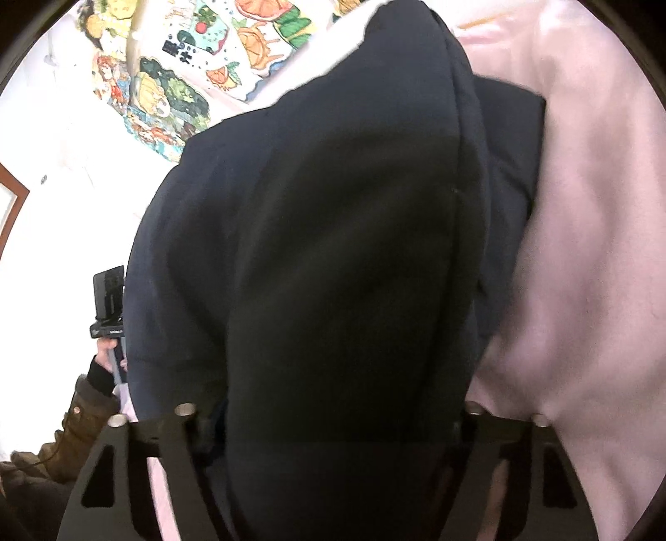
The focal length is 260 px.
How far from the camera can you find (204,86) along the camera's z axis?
401 mm

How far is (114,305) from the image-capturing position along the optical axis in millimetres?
354

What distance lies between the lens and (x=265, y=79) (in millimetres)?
363

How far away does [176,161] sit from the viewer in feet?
2.617

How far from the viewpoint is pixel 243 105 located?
0.448 m

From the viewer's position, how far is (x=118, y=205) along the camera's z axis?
1240 millimetres

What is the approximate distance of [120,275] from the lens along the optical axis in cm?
39.8

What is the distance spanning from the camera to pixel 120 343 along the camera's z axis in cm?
37.9

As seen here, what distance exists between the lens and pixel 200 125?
54.8 cm
